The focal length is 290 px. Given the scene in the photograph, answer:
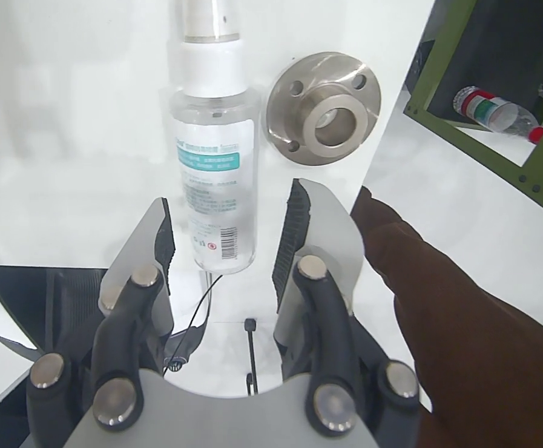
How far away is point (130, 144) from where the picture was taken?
145mm

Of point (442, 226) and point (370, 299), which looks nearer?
point (442, 226)

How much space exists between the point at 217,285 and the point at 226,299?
9.8 cm

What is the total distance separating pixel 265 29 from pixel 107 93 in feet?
0.263

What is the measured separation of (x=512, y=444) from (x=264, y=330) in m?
1.097

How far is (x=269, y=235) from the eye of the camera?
202 mm

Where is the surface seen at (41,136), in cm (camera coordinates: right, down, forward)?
(-12.1, -4.5, 13.2)

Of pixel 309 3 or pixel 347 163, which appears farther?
pixel 347 163

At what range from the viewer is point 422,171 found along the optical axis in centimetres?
97.0

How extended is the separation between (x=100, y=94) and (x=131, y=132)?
0.076ft

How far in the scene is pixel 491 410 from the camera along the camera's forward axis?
1.188 ft

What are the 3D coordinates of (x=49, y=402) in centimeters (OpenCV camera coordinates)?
(-5.0, 4.1, 5.9)

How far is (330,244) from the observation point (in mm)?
98

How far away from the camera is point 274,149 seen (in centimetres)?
16.0

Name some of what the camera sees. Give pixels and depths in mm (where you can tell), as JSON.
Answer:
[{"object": "clear spray bottle", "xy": [218, 163]}, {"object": "steel flange", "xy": [323, 112], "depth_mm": 127}]

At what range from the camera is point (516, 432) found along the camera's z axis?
0.327 meters

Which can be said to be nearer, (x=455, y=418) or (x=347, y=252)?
(x=347, y=252)

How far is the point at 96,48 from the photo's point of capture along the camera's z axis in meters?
0.113
